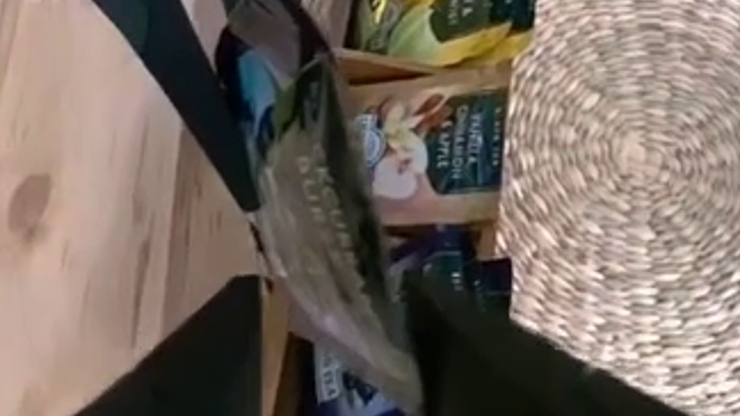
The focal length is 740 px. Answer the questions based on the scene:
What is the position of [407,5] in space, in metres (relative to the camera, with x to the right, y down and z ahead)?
(0.015, -0.087, 0.319)

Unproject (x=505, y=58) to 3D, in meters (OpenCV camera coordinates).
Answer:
(0.052, -0.059, 0.295)

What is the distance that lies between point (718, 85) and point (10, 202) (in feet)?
1.13

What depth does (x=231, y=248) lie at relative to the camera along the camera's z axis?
0.33 meters

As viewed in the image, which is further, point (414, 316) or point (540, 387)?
point (414, 316)

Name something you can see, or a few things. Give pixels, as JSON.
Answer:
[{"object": "shiny tea bag", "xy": [320, 211]}]

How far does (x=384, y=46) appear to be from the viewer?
1.035ft

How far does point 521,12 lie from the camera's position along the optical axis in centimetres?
30.4

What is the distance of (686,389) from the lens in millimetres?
331

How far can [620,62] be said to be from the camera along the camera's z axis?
381 millimetres

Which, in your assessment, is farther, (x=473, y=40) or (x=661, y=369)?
(x=661, y=369)

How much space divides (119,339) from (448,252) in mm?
145

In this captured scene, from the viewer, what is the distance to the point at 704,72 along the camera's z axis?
386mm

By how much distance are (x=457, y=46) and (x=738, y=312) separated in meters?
0.17

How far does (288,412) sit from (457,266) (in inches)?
3.03

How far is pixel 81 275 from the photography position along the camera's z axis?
0.31 meters

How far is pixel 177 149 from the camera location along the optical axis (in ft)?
1.11

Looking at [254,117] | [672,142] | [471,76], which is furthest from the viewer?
[672,142]
